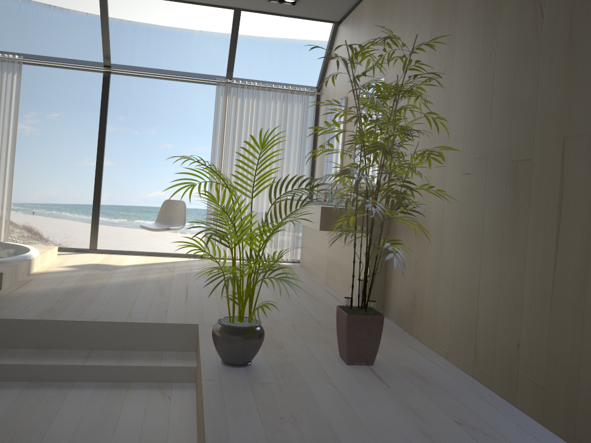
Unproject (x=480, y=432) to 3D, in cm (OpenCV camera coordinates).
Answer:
(71, 81, 213)

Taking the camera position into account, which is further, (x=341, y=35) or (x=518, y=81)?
(x=341, y=35)

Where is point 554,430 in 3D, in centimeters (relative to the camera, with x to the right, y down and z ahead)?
(101, 82, 217)

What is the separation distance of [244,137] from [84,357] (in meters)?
3.62

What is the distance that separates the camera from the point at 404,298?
12.1ft

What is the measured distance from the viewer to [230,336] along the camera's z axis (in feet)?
8.42

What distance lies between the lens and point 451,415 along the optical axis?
2.27 m

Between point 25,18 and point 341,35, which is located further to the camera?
point 25,18

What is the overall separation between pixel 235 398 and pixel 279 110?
450cm

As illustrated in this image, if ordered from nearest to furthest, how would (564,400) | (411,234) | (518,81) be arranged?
(564,400) < (518,81) < (411,234)

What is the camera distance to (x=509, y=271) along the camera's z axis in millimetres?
2509

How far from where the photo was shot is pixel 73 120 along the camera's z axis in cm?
1518

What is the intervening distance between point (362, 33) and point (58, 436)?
13.3ft

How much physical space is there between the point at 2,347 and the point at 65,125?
43.7 ft

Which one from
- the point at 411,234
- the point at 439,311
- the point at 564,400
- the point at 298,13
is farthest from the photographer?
the point at 298,13

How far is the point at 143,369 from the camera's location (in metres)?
3.07

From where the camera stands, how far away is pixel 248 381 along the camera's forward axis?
2.47 meters

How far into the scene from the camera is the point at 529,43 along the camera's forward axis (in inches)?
95.2

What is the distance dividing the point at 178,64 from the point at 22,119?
461 cm

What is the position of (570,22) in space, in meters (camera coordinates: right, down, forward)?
(1.12, -0.81, 2.16)

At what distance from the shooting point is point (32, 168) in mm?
14771

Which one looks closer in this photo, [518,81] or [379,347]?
[518,81]

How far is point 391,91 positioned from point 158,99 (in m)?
14.5
